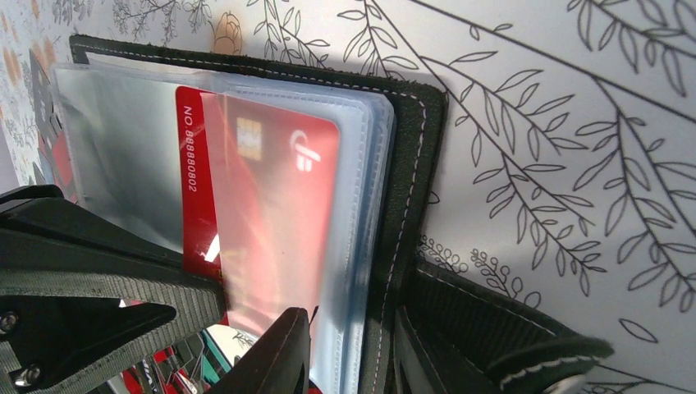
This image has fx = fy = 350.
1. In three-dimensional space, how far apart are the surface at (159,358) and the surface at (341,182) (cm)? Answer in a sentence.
That's roughly 25.4 centimeters.
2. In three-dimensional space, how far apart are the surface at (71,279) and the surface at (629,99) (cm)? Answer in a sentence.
That's roughly 14.6 centimeters.
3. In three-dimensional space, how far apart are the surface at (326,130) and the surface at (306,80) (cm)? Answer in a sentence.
That's roughly 2.1 centimeters.
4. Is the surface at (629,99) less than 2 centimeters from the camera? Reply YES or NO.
NO
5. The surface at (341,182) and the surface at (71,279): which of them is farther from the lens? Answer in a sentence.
The surface at (71,279) is the farther one.
